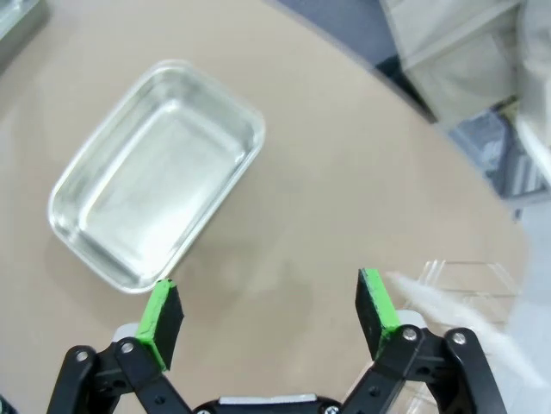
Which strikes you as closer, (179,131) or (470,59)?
(179,131)

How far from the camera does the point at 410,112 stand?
38.1 centimetres

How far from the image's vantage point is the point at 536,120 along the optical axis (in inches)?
17.38

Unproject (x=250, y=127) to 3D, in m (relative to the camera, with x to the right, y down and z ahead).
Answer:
(-0.024, -0.081, 0.288)

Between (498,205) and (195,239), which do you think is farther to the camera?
(498,205)

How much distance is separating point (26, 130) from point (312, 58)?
36.1 centimetres

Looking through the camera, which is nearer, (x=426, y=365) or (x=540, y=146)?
(x=426, y=365)

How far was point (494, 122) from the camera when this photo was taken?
1569 mm

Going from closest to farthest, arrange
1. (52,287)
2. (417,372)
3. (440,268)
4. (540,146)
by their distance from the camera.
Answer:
(417,372) → (52,287) → (440,268) → (540,146)

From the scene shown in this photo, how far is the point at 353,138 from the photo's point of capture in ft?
1.163

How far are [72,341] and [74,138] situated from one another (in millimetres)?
216

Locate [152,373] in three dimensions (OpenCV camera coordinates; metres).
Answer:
(-0.035, 0.045, 0.077)

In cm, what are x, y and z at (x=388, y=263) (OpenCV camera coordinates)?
(13.0, 5.8, 34.2)

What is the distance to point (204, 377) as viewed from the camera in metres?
0.281

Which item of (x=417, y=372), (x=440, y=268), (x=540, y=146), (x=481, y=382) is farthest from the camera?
(x=540, y=146)

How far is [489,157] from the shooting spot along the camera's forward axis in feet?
4.974

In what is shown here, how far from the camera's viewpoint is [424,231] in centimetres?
35.9

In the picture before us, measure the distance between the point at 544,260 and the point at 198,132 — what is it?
1727 mm

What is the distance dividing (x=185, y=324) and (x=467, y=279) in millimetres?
360

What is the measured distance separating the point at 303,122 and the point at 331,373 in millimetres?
281

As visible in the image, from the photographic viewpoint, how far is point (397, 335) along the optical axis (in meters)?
0.088

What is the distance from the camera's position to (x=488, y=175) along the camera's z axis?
151.1cm

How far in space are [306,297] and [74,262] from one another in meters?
0.244
